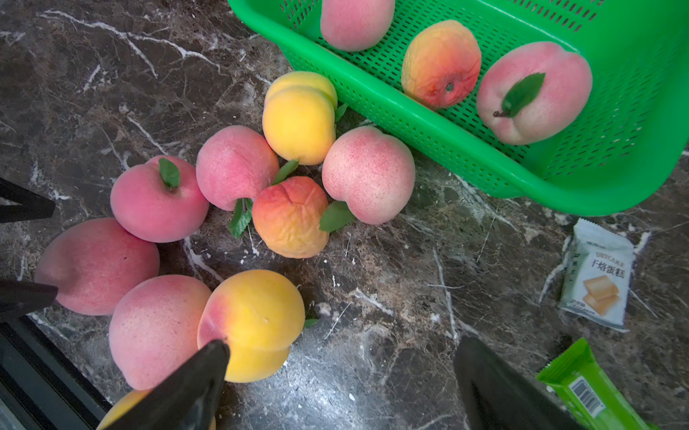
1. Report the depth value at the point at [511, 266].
Maybe 0.240 metres.
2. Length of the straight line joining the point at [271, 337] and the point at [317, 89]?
I get 0.196 metres.
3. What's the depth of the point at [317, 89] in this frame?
Its depth is about 0.217 metres.
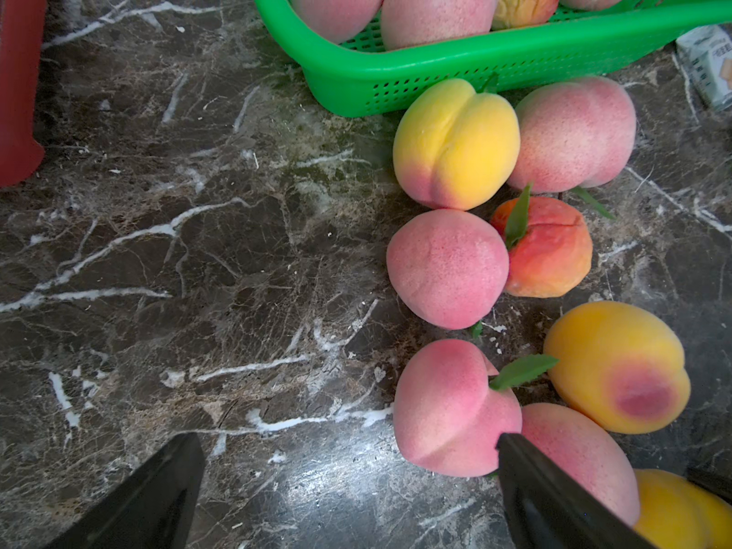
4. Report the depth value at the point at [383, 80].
Maybe 0.165 metres.
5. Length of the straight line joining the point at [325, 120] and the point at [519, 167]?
I get 0.154 metres.
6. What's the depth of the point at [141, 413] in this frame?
Its depth is about 0.208 metres.
